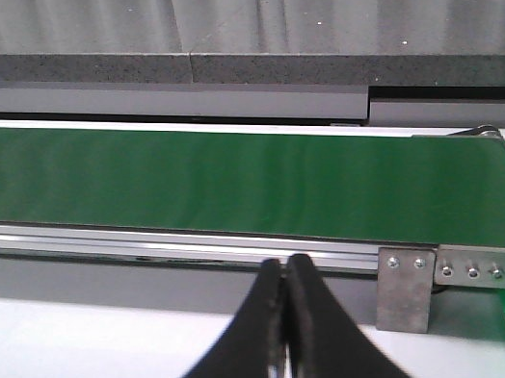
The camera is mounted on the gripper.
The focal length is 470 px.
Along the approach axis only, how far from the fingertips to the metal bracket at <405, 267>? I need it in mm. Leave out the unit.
152
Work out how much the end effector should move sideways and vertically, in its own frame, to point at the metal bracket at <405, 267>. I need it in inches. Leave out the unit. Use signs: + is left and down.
(-2.8, 3.6)
